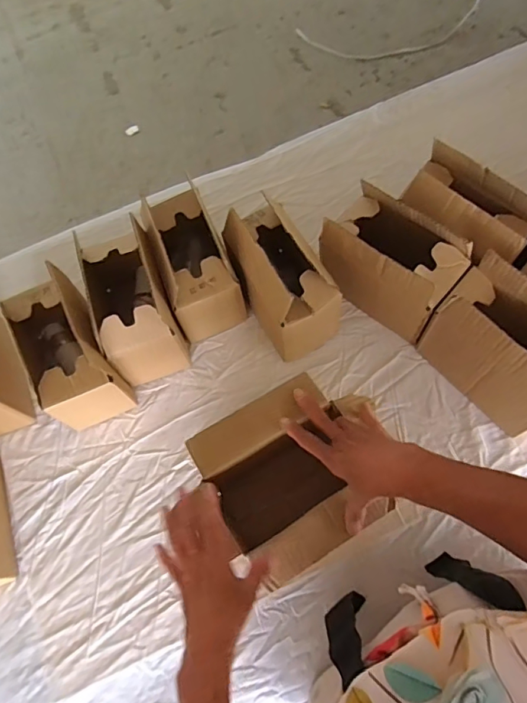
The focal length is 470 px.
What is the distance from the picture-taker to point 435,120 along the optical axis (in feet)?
3.02

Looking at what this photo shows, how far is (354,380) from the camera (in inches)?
27.54

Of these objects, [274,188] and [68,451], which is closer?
[68,451]

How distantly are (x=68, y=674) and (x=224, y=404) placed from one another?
0.38 metres

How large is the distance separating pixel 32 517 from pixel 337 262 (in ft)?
1.81

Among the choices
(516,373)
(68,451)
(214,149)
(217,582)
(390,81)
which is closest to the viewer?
(217,582)

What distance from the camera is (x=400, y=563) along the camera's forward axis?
601 millimetres

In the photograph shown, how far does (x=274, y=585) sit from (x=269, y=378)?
11.75 inches

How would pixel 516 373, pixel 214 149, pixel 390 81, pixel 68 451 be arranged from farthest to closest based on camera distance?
1. pixel 390 81
2. pixel 214 149
3. pixel 68 451
4. pixel 516 373

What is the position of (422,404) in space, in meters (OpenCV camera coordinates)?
(0.228, 0.077, 0.679)

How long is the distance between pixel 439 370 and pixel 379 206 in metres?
0.25

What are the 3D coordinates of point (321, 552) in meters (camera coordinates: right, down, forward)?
(0.062, 0.216, 0.508)

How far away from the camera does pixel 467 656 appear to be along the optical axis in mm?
263

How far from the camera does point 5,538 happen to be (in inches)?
24.94

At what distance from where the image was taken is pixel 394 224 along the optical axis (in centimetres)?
62.6

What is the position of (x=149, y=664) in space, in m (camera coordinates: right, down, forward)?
(-0.138, 0.378, 0.572)

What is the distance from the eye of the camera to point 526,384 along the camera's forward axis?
547mm

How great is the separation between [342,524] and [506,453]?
0.922 ft

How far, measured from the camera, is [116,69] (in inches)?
85.61

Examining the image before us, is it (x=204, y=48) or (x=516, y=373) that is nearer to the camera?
(x=516, y=373)

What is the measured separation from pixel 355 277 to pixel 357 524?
334mm

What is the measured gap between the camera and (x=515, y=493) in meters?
0.37

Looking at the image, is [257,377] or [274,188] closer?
[257,377]
